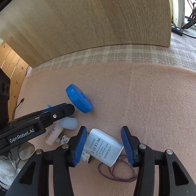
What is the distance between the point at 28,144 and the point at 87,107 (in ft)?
0.394

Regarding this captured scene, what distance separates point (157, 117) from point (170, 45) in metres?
0.143

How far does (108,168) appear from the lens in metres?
0.109

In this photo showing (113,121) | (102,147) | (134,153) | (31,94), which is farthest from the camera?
(31,94)

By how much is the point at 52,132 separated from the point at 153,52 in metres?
0.230

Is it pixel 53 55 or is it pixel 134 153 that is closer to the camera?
pixel 134 153

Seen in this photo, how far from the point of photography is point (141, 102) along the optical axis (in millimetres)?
121

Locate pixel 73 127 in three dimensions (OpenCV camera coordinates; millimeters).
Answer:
(-43, 51, 151)

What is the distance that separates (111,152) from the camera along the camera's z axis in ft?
0.316

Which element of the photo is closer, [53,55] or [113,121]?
[113,121]

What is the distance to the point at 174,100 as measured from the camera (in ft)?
0.322

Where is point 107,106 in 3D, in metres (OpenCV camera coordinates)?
(0.015, 0.013, 0.142)

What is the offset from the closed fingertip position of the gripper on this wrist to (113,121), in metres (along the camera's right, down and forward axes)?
(0.014, -0.011, 0.004)

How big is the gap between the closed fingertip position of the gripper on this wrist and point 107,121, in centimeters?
1.5

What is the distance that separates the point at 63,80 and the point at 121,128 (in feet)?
0.559

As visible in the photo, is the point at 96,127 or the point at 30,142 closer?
the point at 96,127

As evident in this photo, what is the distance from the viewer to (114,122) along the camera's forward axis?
13.0cm

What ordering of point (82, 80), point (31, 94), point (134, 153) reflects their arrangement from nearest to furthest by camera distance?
point (134, 153) < point (82, 80) < point (31, 94)

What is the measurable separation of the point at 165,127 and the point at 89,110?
109 mm

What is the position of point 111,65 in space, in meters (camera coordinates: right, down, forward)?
(0.024, -0.060, 0.162)

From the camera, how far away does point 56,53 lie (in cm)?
25.3

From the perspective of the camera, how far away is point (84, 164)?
0.127 meters

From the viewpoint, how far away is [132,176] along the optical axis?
9.0 centimetres

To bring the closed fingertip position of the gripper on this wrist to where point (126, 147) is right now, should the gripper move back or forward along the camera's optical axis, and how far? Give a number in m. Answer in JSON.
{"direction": "back", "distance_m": 0.042}

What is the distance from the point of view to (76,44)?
0.666 ft

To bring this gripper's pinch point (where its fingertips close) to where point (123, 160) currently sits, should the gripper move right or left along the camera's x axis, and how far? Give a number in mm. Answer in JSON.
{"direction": "right", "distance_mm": 27}

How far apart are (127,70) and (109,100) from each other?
0.058 metres
